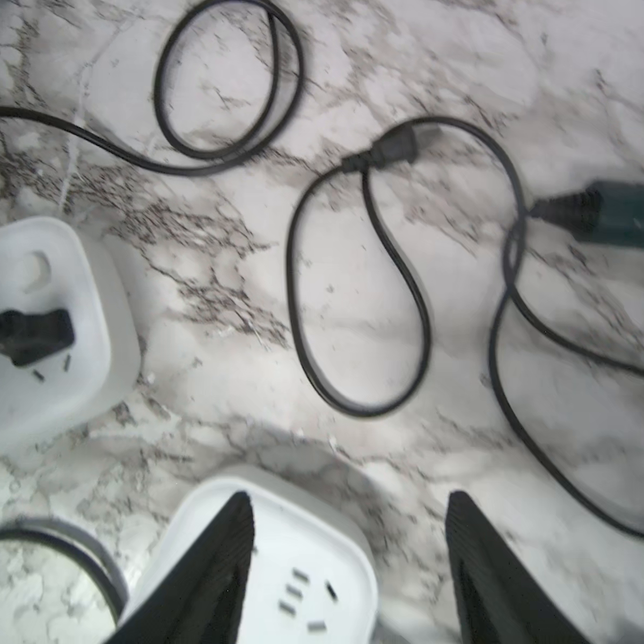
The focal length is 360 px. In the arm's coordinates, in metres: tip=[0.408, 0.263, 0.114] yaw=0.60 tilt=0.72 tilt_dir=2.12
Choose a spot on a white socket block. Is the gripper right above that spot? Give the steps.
White socket block: pixel (31, 266)
Spot straight below the gripper: (347, 465)
Gap right in the image ≈ -0.153 m
Gap up in the image ≈ 0.088 m
Image right, in the arm's axes = (cos(yaw), sin(yaw)) = (cos(0.60), sin(0.60)) = (0.825, 0.565)
Image up, in the arm's axes = (-sin(yaw), cos(yaw)) = (-0.565, 0.825)
Move = gap right × image right + gap up × image up = -0.153 × (0.825, 0.565) + 0.088 × (-0.565, 0.825) = (-0.176, -0.014) m
New position = tip + move = (0.408, 0.263) + (-0.176, -0.014) = (0.232, 0.249) m
Distance to move = √((-0.176)² + (-0.014)²) = 0.177 m
Lined up (within 0.02 m)? 0.177 ≥ 0.02, so no
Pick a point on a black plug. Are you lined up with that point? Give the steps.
Black plug: pixel (407, 139)
Spot straight below the gripper: (347, 465)
Gap right in the image ≈ 0.033 m
Gap up in the image ≈ 0.175 m
Image right, in the arm's axes = (cos(yaw), sin(yaw)) = (cos(0.60), sin(0.60)) = (0.825, 0.565)
Image up, in the arm's axes = (-sin(yaw), cos(yaw)) = (-0.565, 0.825)
Move = gap right × image right + gap up × image up = 0.033 × (0.825, 0.565) + 0.175 × (-0.565, 0.825) = (-0.072, 0.163) m
New position = tip + move = (0.408, 0.263) + (-0.072, 0.163) = (0.336, 0.426) m
Distance to move = √((-0.072)² + 0.163²) = 0.178 m
Lined up (within 0.02 m)? 0.178 ≥ 0.02, so no
